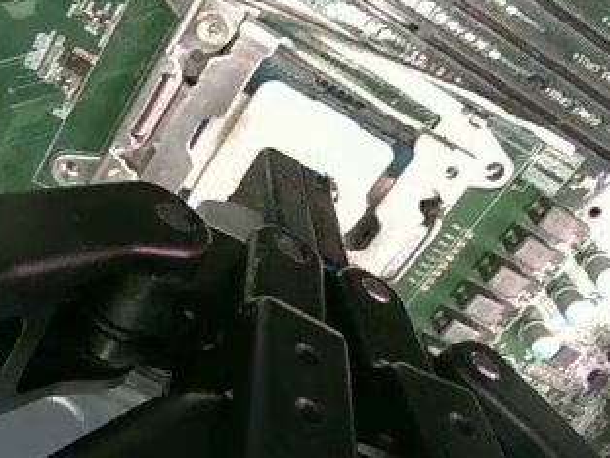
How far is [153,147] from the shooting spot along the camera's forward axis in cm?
18.9

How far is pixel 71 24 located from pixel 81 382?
0.11 m

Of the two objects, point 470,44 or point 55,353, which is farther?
point 470,44

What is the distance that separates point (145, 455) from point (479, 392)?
0.06m

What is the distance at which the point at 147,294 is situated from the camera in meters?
0.10

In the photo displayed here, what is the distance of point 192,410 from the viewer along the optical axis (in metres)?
0.08

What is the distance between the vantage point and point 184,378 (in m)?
0.11

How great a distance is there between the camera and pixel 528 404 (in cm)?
11.8

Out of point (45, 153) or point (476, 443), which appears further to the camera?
point (45, 153)

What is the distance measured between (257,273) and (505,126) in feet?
0.37

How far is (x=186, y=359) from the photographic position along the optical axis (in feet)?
0.37

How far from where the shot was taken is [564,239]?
21.4 cm

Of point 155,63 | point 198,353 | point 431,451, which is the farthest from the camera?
point 155,63

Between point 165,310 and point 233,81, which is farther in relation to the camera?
point 233,81

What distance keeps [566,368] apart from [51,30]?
0.585ft

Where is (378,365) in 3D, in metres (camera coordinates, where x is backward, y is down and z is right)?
(-0.107, 0.019, 0.010)

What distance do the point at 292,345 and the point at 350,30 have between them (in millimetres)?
112

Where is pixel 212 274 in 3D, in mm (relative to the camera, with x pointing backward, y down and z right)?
(-115, 7, -14)

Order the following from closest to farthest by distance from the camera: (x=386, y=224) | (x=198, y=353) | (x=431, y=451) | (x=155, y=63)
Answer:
(x=431, y=451)
(x=198, y=353)
(x=155, y=63)
(x=386, y=224)

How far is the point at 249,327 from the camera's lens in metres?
0.10

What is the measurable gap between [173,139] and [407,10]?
6.3 centimetres

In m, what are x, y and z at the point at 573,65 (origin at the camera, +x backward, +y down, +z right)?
(-0.195, -0.040, 0.065)

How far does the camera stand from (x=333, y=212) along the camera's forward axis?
0.15 m
